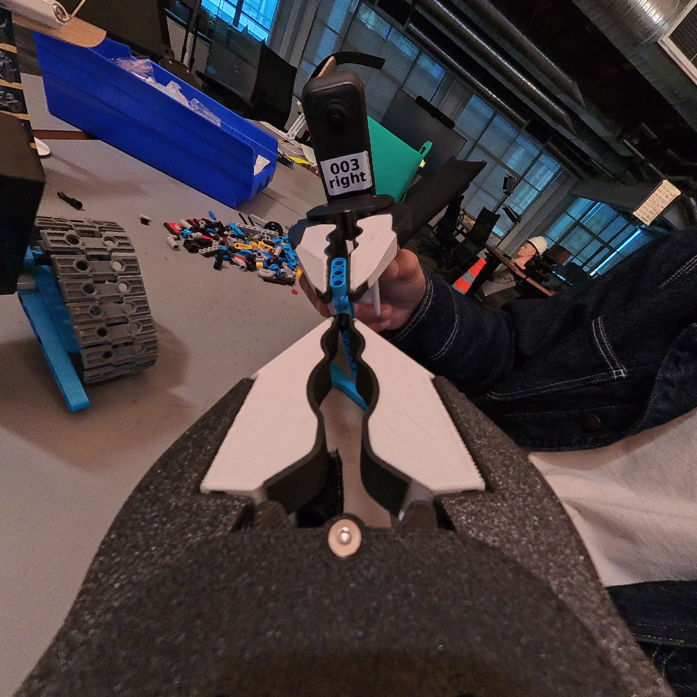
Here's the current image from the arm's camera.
Prompt: Is point (659, 6) nearer to the camera than point (73, 488), or the other way round?
A. point (73, 488)
B. point (659, 6)
Response: A. point (73, 488)

Prompt: Camera-to-point (476, 333) range?
A. 0.81 m
B. 0.37 m
Response: B. 0.37 m

Prompt: depth of point (585, 122) relative to point (506, 260), how much more
A. 0.69 m
B. 0.48 m
C. 1.01 m
Response: C. 1.01 m

Prompt: Point (169, 282) or point (497, 3), farther from camera?
A. point (169, 282)
B. point (497, 3)
Response: B. point (497, 3)

Prompt: How far do you reckon point (476, 333) is from point (585, 122)?
A. 2.89 m
B. 1.98 m
C. 6.14 m
D. 4.21 m
Response: C. 6.14 m

